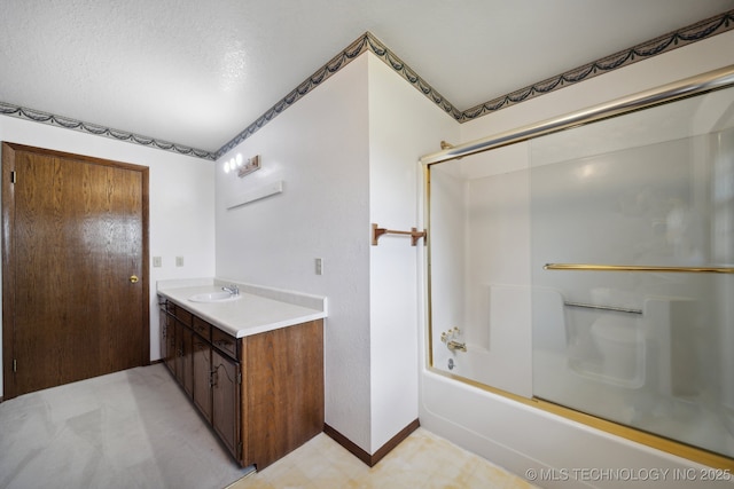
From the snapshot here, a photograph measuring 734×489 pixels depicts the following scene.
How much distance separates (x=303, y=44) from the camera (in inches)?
59.4

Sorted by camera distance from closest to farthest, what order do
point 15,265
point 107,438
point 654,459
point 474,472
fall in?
point 654,459
point 474,472
point 107,438
point 15,265

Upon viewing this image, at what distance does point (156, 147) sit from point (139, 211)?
0.71 metres

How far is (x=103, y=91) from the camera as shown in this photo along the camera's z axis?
6.28 ft

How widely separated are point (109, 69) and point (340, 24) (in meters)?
1.54

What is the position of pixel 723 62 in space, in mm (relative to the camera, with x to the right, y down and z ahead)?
(1864, -954, 1371)

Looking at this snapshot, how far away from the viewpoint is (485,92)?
6.58 ft

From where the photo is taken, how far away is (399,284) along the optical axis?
5.43ft

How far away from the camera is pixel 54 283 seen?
2246 millimetres

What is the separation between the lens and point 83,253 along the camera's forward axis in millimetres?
2363

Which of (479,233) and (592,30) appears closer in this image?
(592,30)

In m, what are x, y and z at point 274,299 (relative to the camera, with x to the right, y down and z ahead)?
(-0.73, 0.44, 2.07)

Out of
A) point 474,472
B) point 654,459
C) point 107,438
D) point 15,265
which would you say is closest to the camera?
point 654,459

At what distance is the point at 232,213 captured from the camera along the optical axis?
9.01 feet

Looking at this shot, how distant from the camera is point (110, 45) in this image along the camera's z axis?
1485mm

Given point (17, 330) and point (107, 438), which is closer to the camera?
point (107, 438)

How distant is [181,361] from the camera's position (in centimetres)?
210

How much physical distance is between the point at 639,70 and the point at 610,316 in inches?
59.0

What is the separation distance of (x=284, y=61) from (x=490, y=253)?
2014 mm

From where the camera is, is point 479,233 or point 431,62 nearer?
point 431,62

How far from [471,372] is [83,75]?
3.44 meters

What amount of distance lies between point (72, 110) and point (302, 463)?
10.5 ft

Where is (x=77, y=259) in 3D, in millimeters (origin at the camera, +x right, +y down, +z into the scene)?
(-2585, 133, 2338)
